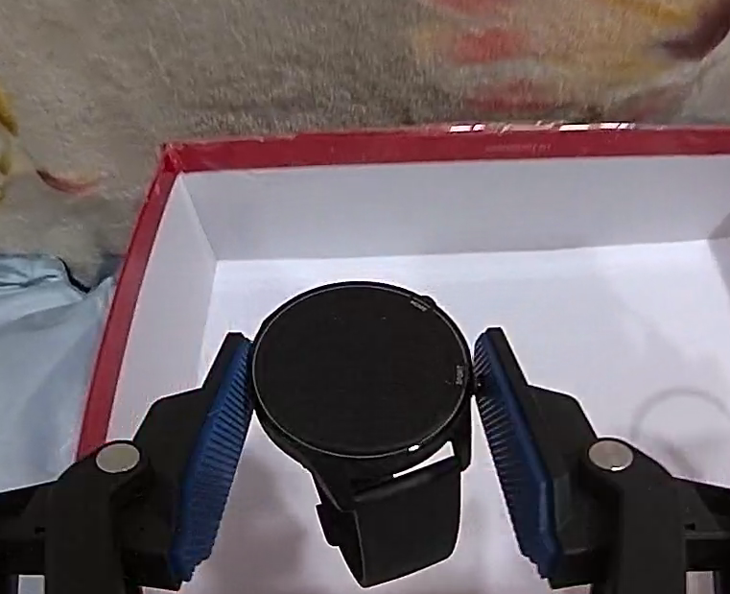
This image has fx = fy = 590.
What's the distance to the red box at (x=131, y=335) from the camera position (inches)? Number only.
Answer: 8.6
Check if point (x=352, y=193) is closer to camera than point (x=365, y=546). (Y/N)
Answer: N
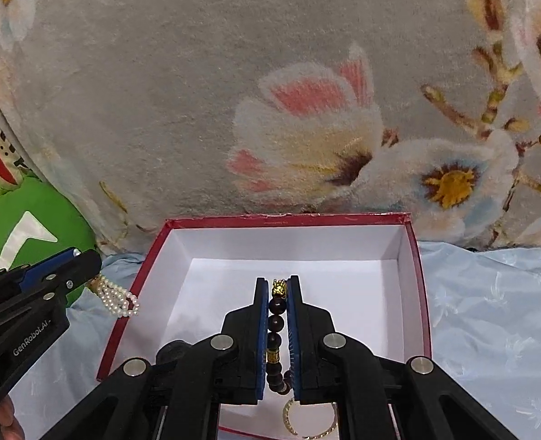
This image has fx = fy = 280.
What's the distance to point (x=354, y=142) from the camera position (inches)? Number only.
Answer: 10.5
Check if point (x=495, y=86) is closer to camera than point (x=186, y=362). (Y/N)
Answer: N
